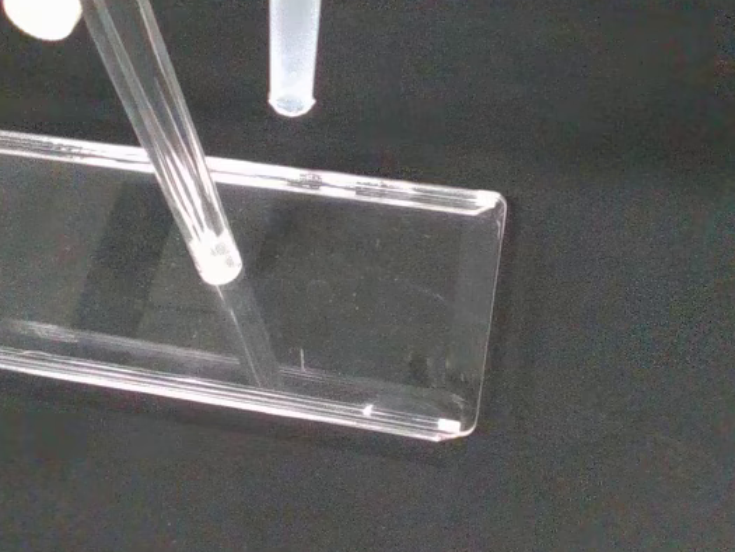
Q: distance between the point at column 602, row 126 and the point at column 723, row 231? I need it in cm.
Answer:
Roughly 6.2 cm.
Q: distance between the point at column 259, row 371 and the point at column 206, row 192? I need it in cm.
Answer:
Roughly 6.5 cm.
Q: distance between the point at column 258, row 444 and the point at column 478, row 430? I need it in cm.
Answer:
Roughly 7.2 cm.
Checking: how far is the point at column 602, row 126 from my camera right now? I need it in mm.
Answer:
341 mm, roughly.
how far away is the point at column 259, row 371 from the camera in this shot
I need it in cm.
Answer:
It's 29.3 cm away.
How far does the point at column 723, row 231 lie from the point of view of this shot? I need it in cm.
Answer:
Somewhere near 31.5 cm.
